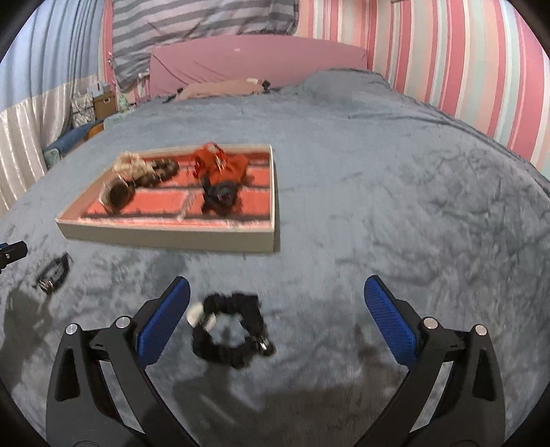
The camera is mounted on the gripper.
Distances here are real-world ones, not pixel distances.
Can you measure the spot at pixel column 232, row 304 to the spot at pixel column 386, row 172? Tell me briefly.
Best guess: 35.2 cm.
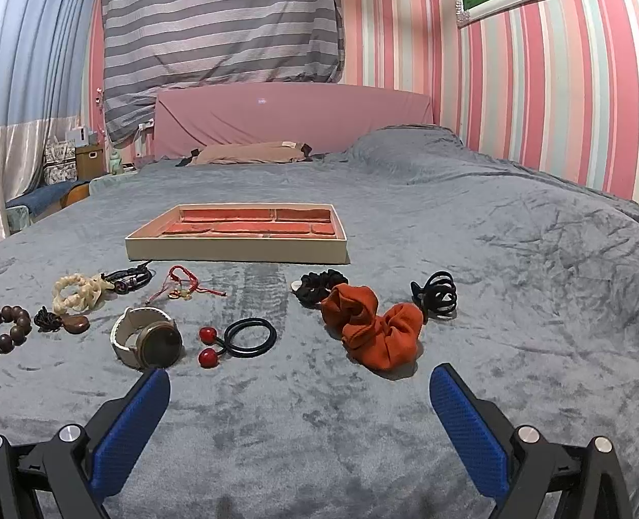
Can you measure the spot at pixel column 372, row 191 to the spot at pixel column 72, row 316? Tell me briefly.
Best guess: 89.1 cm.
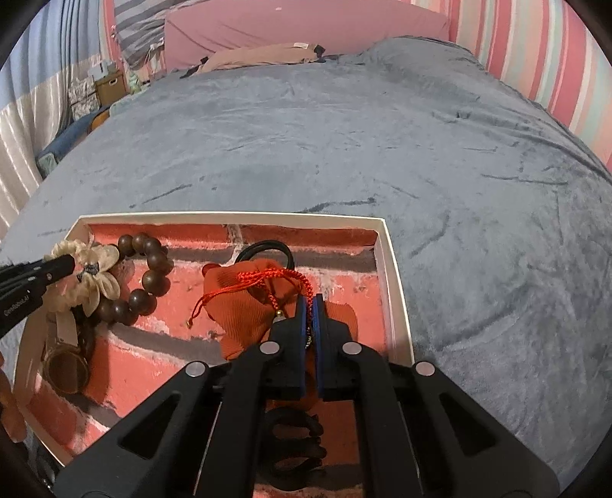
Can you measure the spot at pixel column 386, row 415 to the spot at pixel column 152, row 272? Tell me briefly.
Best guess: 18.4 cm.
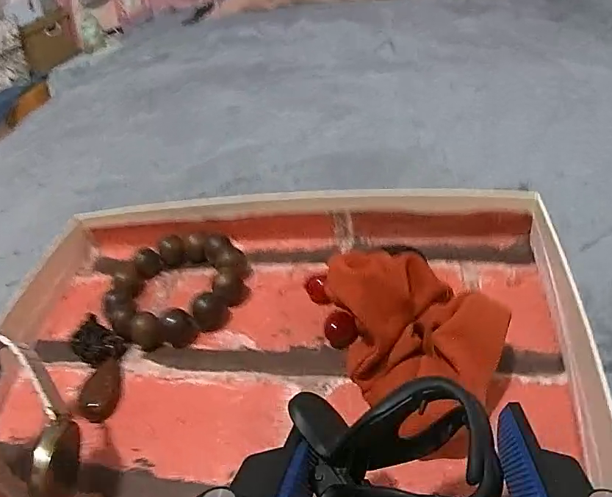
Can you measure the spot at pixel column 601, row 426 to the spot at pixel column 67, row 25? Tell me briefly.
Best guess: 240.1 cm.
